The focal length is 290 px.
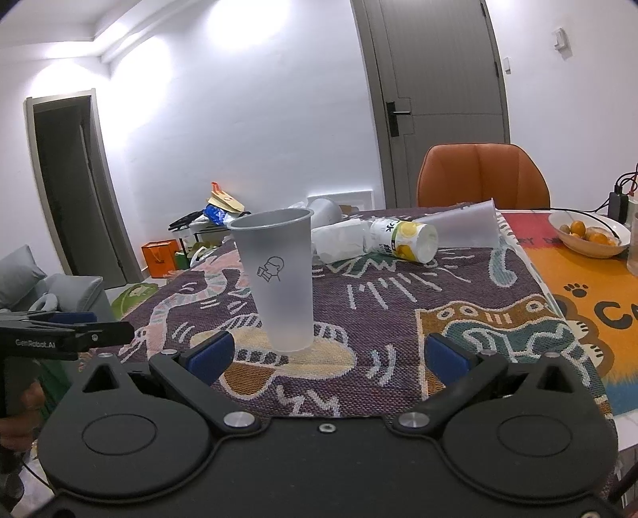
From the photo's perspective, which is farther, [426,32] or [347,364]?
[426,32]

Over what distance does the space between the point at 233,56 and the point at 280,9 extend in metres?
0.473

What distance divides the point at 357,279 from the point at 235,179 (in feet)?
6.160

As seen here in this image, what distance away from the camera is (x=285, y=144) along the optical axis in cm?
186.3

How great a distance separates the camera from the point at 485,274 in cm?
37.5

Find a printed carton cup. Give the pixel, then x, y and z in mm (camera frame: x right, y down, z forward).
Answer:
[405, 240], at (116, -31, 427)

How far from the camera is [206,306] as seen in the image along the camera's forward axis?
42.8 centimetres

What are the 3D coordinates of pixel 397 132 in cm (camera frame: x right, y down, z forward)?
(43.4, -79.3, 167.3)

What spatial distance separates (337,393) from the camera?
0.247 meters

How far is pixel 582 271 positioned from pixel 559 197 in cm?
96.9

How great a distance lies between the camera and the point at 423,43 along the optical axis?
1377mm

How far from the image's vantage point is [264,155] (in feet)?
6.332

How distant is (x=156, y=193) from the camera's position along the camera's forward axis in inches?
89.40

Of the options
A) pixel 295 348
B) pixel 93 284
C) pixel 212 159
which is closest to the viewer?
pixel 295 348

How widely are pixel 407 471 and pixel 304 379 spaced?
9.55 inches

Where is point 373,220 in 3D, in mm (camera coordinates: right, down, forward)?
(79, -70, 495)

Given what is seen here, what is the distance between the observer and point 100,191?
2.123m

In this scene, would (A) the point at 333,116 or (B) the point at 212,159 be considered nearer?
(A) the point at 333,116

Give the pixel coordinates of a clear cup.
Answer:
(467, 229)

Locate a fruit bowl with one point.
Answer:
(590,235)
